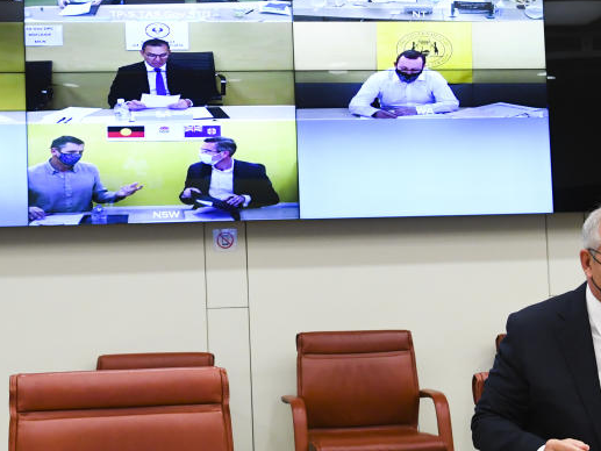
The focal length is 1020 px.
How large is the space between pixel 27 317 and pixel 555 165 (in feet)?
9.48

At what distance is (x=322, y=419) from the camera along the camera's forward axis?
5.11m

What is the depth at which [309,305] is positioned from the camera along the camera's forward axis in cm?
547

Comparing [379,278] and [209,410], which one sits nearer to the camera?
[209,410]

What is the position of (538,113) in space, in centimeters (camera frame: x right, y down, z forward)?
(128, -60, 550)

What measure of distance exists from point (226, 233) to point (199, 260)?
204 mm

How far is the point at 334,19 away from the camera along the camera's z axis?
5375 millimetres

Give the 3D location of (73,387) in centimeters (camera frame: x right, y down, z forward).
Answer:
(-61, 44, 276)

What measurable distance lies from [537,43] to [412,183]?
1.04m

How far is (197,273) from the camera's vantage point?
17.6ft

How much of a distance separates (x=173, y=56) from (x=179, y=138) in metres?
0.43

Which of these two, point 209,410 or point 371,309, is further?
point 371,309

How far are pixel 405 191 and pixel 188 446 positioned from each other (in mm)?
2849

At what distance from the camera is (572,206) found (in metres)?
5.51

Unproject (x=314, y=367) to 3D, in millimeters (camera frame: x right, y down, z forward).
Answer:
(70, 712, 5120)

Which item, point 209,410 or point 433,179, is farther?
point 433,179

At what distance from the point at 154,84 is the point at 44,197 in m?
0.79

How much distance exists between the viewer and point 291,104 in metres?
5.31

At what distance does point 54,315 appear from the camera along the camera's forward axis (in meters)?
5.26

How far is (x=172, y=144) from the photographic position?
5.18m

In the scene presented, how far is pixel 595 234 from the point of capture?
2.89 meters
